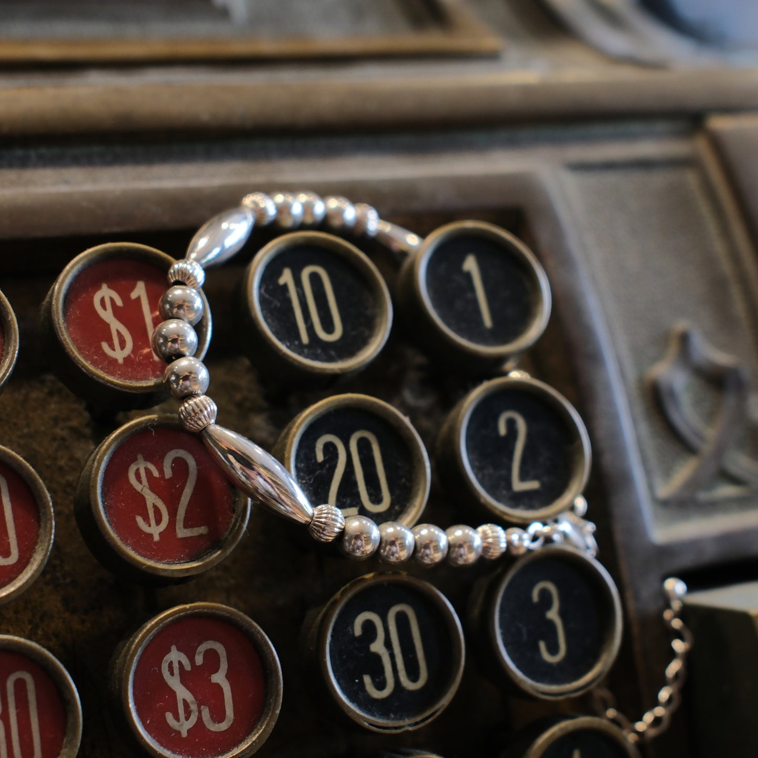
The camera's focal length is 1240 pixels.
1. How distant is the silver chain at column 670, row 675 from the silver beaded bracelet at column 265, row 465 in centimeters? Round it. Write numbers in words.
Seven centimetres
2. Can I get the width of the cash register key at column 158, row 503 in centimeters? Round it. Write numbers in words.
Two centimetres
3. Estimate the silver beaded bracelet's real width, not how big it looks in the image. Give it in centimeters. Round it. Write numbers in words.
Six centimetres
